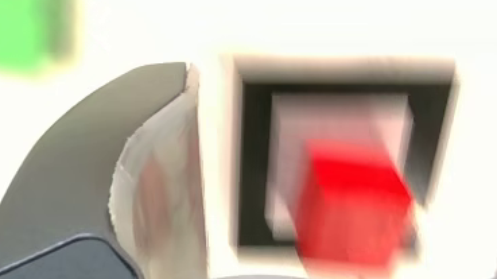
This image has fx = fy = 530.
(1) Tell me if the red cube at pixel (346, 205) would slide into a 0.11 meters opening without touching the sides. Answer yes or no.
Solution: Yes
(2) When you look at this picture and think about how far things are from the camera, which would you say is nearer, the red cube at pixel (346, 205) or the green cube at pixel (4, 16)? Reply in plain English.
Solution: Checking the red cube at pixel (346, 205) against the green cube at pixel (4, 16), the one with less depth is the green cube.
